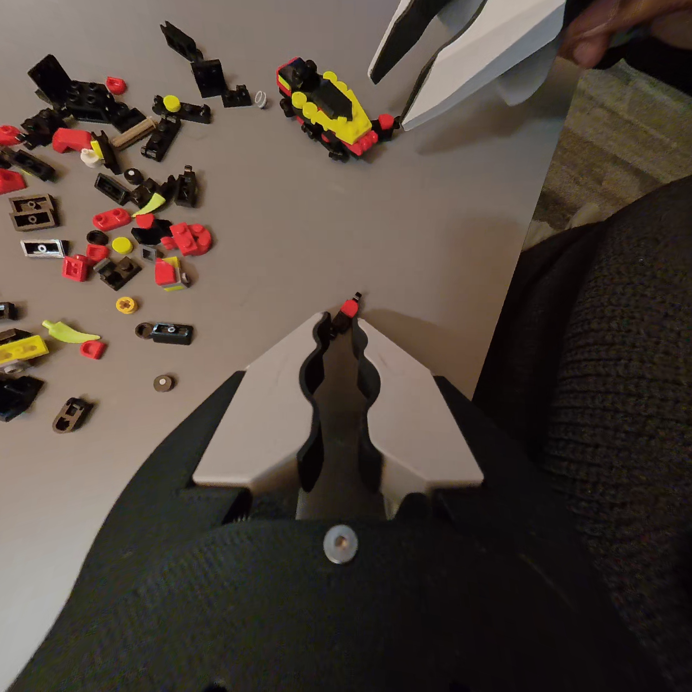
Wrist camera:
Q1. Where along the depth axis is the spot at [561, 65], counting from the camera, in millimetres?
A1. Roughly 225 millimetres from the viewpoint.

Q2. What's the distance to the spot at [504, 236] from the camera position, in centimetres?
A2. Roughly 18.5 centimetres.

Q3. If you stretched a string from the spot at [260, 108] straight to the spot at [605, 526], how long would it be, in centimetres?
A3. That's roughly 25.9 centimetres.

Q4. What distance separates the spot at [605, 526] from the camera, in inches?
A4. 4.1 inches.

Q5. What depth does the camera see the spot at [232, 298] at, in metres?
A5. Somewhere near 0.149 metres.

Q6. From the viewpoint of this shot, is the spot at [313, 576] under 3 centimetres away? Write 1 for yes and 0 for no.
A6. 0

